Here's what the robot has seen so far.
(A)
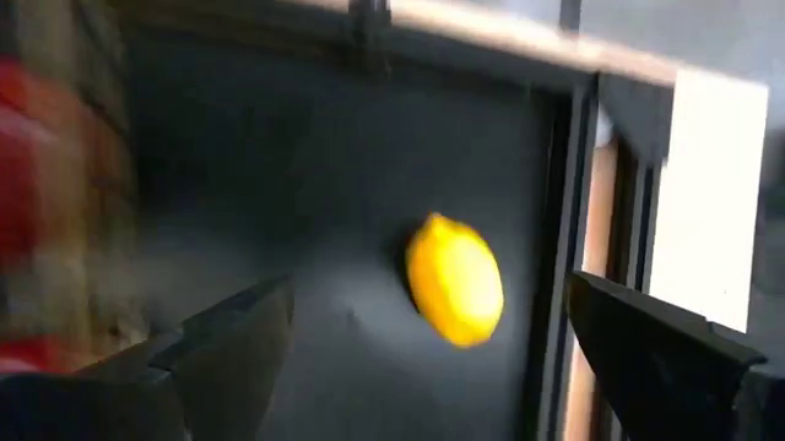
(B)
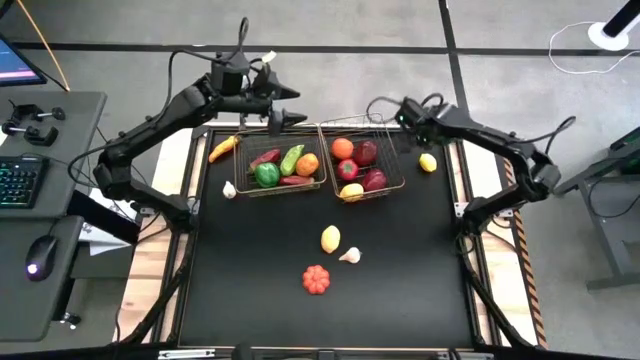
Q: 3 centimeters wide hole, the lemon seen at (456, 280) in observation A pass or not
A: nope
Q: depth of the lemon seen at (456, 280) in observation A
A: 21.3 centimeters
